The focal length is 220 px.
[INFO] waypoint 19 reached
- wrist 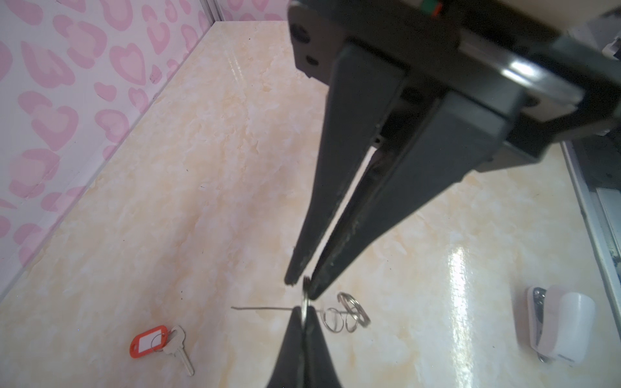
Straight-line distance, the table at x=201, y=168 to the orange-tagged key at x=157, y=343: 23 cm.
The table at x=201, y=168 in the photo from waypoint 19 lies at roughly 36 cm from the camera.
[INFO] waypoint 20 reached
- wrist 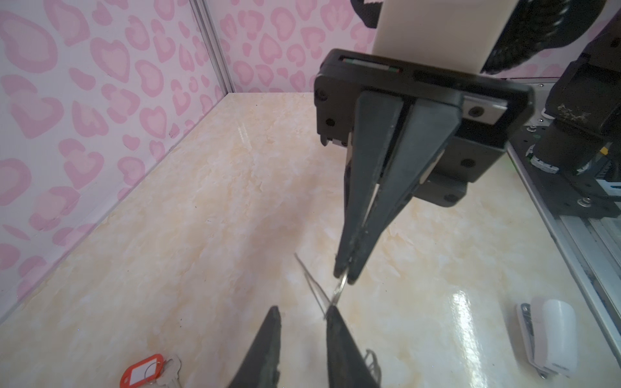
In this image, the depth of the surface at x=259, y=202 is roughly 39 cm.
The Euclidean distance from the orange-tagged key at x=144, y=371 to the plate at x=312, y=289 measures 20 cm.
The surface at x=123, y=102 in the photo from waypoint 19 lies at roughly 44 cm from the camera.
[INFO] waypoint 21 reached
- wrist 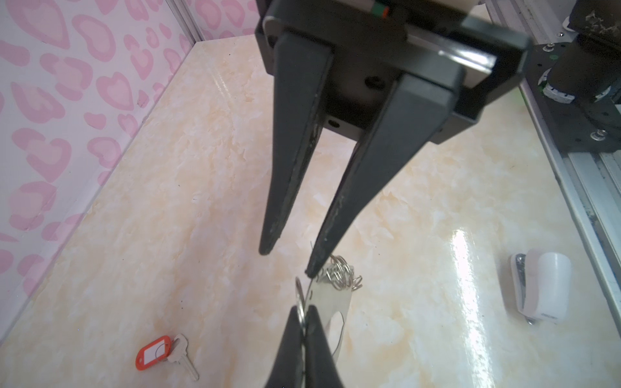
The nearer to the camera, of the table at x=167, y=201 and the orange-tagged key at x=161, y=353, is the orange-tagged key.
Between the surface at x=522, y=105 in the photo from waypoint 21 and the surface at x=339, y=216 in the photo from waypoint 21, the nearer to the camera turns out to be the surface at x=339, y=216 in the photo from waypoint 21.
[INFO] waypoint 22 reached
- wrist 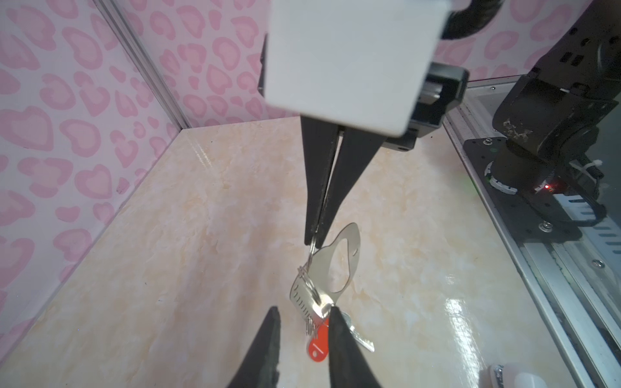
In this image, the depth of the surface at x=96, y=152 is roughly 48 cm.
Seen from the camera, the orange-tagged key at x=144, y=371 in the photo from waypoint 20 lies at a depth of 24 cm.
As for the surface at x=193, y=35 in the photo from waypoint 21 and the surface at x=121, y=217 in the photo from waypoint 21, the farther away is the surface at x=193, y=35 in the photo from waypoint 21.
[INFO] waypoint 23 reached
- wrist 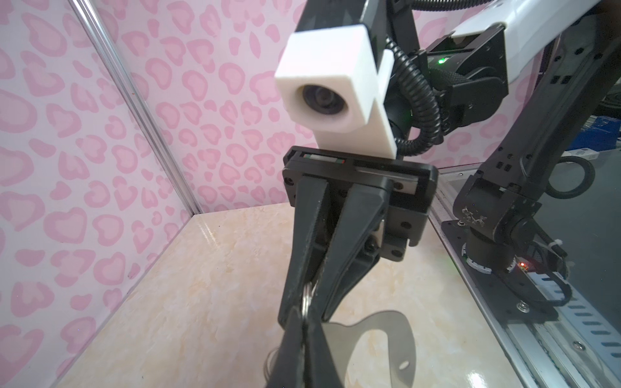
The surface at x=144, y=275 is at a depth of 58 cm.
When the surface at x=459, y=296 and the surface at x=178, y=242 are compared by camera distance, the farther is the surface at x=178, y=242.
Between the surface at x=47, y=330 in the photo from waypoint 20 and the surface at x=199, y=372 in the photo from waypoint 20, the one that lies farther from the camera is the surface at x=47, y=330 in the photo from waypoint 20.
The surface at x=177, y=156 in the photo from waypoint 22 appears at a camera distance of 58 cm.
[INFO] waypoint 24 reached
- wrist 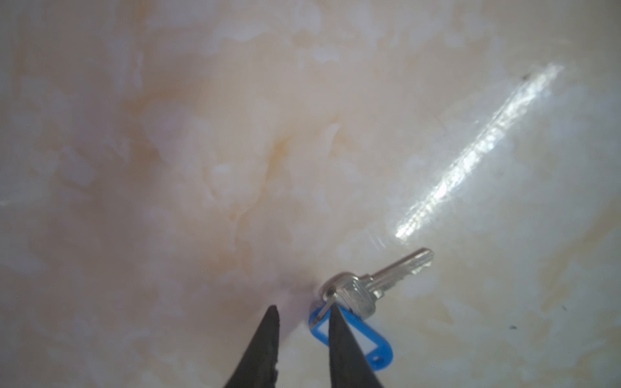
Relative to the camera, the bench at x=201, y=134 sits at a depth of 9 cm.
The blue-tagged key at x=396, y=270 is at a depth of 10 cm.
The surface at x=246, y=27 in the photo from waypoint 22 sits 52 cm from the camera.
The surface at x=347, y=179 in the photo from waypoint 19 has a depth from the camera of 7 cm.
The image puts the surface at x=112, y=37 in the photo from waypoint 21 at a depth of 45 cm.
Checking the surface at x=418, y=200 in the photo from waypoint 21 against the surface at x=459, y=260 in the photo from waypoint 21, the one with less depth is the surface at x=459, y=260 in the photo from waypoint 21.
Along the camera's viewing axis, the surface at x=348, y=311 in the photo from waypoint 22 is 28 cm out.
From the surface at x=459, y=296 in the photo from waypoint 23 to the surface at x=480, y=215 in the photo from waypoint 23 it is 13 cm.
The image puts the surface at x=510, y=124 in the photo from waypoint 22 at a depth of 27 cm.
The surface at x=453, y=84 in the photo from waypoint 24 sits 8 cm from the camera.
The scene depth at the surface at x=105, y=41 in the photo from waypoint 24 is 8 cm.
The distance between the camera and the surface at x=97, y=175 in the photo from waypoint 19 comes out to 40 cm.
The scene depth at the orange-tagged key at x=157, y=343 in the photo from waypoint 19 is 25 cm.
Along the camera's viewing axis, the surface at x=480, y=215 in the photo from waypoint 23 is 31 cm out.
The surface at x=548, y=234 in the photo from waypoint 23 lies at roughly 36 cm from the camera.
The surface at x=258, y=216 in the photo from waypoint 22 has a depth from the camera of 40 cm.
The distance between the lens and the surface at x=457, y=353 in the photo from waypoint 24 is 11 cm.
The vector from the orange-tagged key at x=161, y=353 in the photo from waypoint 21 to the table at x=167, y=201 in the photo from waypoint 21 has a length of 21 cm.
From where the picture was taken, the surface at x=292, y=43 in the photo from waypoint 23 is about 8 cm away.
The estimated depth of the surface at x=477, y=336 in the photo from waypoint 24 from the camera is 11 cm.
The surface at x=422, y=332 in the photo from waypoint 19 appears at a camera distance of 22 cm.
